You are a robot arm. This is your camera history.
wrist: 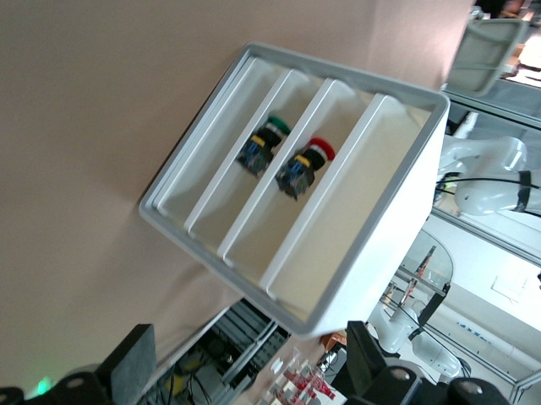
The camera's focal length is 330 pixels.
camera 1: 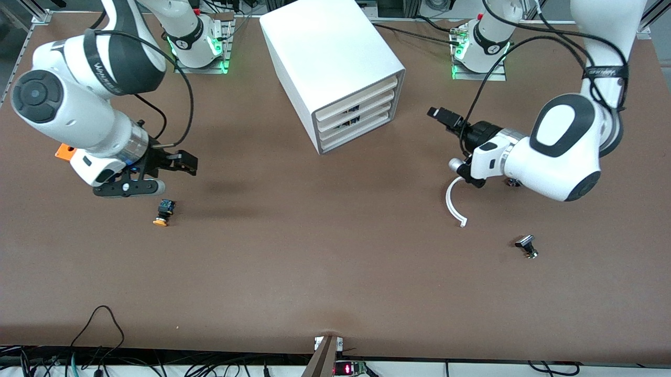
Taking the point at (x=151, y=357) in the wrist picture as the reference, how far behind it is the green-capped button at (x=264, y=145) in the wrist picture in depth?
262 millimeters.
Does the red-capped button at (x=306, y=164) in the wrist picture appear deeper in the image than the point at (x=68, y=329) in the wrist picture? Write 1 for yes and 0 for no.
0
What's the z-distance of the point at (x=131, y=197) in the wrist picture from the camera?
434 millimeters.
